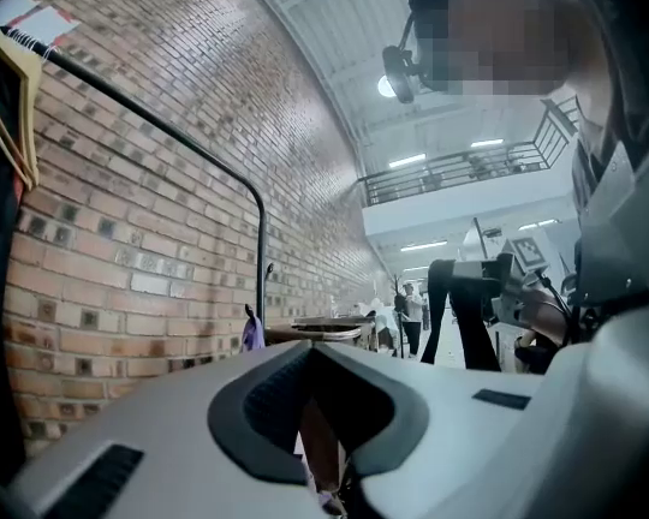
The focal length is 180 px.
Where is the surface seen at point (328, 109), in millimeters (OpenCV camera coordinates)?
(128, -3199, 3194)

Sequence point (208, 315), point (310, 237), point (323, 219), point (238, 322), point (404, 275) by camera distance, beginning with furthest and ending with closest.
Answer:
1. point (404, 275)
2. point (323, 219)
3. point (310, 237)
4. point (238, 322)
5. point (208, 315)

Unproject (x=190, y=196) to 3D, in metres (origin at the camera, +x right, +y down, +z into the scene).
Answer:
(-0.507, -0.237, 0.564)

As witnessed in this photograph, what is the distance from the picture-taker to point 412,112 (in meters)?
3.72

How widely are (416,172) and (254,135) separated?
4386 millimetres

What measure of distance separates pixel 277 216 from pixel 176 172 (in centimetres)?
62.5

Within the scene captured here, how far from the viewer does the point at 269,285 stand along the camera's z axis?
3.066ft

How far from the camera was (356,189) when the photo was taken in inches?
164.04

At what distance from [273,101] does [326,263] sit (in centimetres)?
153.3

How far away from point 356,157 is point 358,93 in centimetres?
190.2

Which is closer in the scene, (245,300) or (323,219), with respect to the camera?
(245,300)

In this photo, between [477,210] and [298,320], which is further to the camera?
[477,210]

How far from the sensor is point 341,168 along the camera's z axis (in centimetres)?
311.0

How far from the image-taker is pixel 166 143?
459 mm

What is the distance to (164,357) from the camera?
15.97 inches

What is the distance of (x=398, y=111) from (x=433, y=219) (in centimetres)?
302.8

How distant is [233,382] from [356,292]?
2.70 m

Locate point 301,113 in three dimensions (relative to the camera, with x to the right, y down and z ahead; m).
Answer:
(-0.250, -1.669, 1.708)

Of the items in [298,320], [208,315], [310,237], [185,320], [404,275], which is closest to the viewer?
[185,320]

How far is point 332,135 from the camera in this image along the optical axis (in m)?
2.95

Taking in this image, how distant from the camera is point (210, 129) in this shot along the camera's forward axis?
646mm

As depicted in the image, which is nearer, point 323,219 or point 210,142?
point 210,142

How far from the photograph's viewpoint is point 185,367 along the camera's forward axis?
461 millimetres
